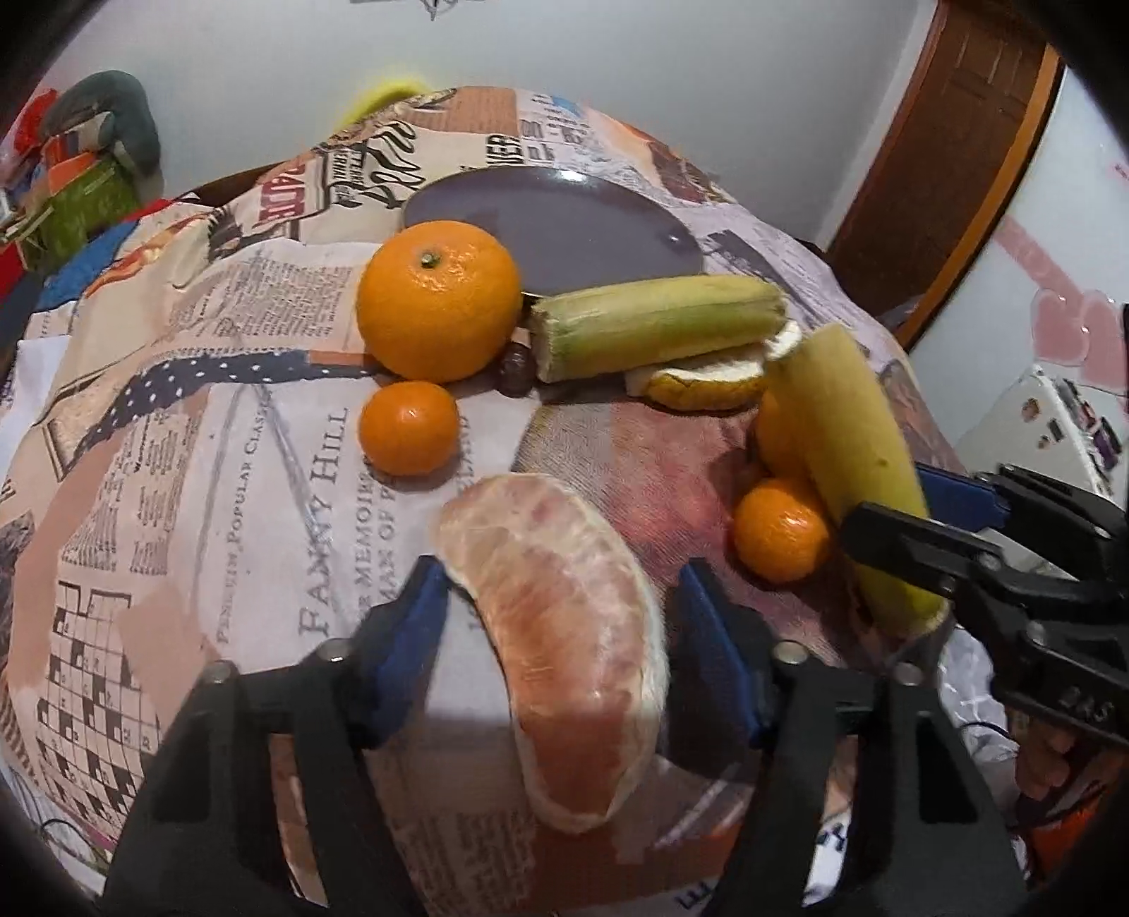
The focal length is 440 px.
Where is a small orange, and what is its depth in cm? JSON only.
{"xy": [409, 424], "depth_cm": 12.2}
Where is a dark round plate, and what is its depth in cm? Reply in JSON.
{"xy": [574, 231], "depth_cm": 26.2}
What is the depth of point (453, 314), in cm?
14.0
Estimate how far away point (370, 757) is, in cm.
7.9
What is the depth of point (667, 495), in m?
0.149
